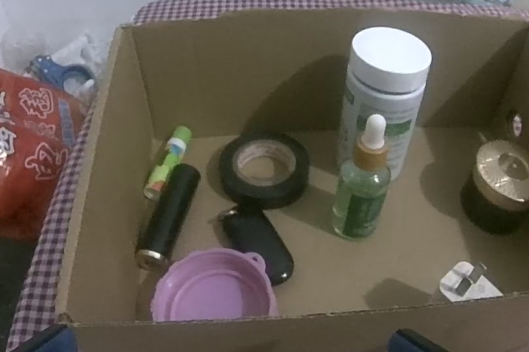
If the robot must leave behind whichever item appears nearer the top of the photo, which of the white bottle seen at x=387, y=69 or the green dropper bottle seen at x=362, y=189 does it take?
Answer:
The green dropper bottle.
Which of the white bottle seen at x=387, y=69 or the black tape roll seen at x=268, y=192 could be slid left, as the camera sees it, without getting any closer to the other?
Answer:
The black tape roll.
If only the left half of the picture were kept, would the white bottle seen at x=387, y=69 be cropped out?
Answer:
Yes.
Rotate the picture 90 degrees clockwise. Does the green dropper bottle seen at x=362, y=189 end up above or below the black tape roll seen at x=268, y=192?
Answer:
Below.
